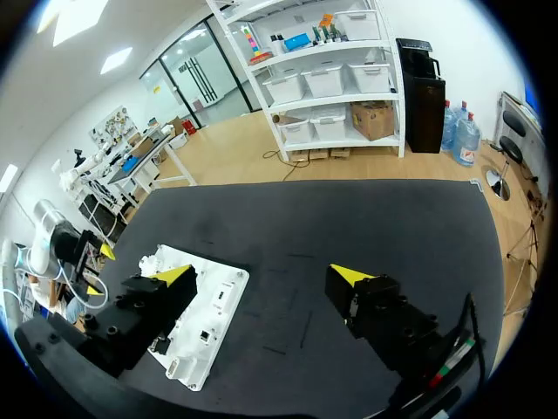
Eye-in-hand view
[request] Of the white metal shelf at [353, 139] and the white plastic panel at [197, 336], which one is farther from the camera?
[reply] The more distant is the white metal shelf.
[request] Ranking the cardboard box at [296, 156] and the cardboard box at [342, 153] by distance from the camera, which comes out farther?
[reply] The farther one is the cardboard box at [296, 156].
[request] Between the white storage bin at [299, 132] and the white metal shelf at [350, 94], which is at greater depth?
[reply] The farther one is the white storage bin.
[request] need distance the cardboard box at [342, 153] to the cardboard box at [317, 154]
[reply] Straight line: 22.2 cm.
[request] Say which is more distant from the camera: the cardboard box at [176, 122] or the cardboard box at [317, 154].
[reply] I'd go with the cardboard box at [176, 122].
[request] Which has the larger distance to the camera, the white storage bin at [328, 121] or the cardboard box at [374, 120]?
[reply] It would be the white storage bin.
